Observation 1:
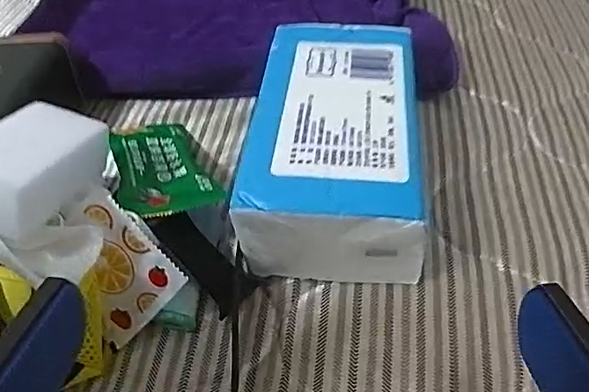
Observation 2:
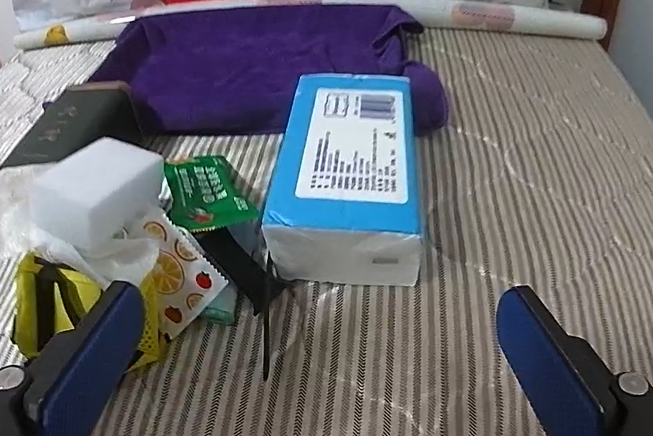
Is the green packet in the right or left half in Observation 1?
Left
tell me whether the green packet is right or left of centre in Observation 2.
Left
